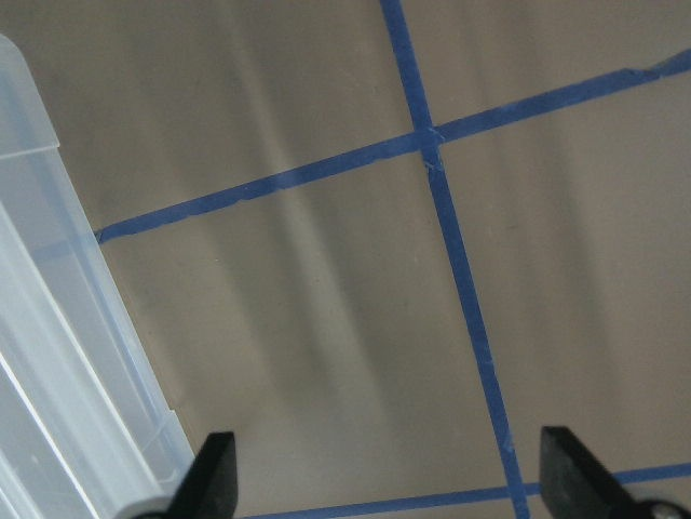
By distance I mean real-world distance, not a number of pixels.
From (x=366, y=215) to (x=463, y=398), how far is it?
0.432ft

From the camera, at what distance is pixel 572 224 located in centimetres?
26.9

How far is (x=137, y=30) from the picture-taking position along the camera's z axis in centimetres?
27.6

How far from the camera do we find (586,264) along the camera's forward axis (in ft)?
0.902

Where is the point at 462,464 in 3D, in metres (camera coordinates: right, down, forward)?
(0.073, 0.138, 0.330)

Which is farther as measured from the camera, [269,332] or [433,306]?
[269,332]

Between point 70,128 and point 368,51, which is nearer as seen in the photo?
point 368,51

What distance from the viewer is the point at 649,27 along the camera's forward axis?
234 millimetres

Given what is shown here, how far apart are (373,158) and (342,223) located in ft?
0.136

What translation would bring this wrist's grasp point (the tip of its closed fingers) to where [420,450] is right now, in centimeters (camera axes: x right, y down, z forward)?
(3.5, 6.9, 17.3)

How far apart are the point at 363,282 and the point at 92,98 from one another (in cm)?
19.3

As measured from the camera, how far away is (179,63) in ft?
0.911

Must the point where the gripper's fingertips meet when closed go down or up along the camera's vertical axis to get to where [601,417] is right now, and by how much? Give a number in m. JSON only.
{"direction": "down", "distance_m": 0.038}

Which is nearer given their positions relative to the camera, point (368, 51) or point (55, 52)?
point (368, 51)

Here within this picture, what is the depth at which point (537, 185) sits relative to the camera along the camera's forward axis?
26.6 centimetres

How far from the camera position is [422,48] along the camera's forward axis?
0.834 feet

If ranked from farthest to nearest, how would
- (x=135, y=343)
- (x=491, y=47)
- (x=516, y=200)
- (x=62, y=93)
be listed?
1. (x=135, y=343)
2. (x=62, y=93)
3. (x=516, y=200)
4. (x=491, y=47)

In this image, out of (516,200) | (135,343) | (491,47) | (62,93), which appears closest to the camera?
(491,47)

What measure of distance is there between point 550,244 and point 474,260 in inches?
1.63

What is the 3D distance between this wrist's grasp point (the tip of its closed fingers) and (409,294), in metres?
0.146

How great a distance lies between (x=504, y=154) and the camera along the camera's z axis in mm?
264

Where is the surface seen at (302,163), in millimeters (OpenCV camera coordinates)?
(-28, -52, 284)

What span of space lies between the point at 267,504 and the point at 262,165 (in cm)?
25.0

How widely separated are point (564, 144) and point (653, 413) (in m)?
0.172

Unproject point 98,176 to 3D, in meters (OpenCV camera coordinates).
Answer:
(-0.157, -0.049, 0.308)

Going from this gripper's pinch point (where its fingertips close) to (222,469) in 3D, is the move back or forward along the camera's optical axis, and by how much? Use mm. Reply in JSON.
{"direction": "back", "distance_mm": 30}

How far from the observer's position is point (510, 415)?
313mm
